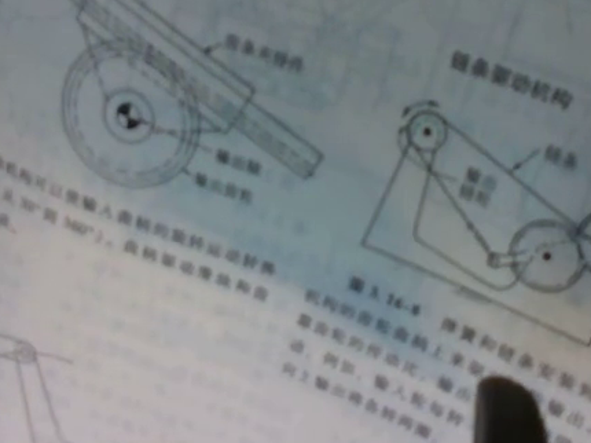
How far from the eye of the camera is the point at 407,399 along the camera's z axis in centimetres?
15.1

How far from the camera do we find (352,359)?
15.3 cm

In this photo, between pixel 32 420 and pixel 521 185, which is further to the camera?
pixel 32 420

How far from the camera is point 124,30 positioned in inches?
5.93

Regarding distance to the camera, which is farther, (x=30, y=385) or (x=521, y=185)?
(x=30, y=385)

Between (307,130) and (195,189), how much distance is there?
0.025 metres

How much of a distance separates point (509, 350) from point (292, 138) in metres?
0.052

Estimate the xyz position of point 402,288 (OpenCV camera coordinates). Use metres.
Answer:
(0.019, 0.012, 0.145)

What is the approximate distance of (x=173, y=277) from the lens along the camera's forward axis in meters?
0.161

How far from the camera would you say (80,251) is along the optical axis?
0.547 feet

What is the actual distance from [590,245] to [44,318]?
0.108 m

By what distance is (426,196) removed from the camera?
5.46 inches

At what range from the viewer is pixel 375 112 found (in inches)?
5.43

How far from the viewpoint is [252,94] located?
0.145 meters

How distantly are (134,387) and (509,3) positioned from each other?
0.104m

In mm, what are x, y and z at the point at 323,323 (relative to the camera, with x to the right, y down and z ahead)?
(5, 19, 152)

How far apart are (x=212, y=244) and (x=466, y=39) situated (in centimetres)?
6.0

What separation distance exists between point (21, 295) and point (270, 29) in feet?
0.256

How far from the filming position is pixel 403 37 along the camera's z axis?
133 mm

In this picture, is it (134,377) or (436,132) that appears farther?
(134,377)

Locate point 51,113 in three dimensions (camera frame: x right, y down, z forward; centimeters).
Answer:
(-4.6, -2.0, 16.1)
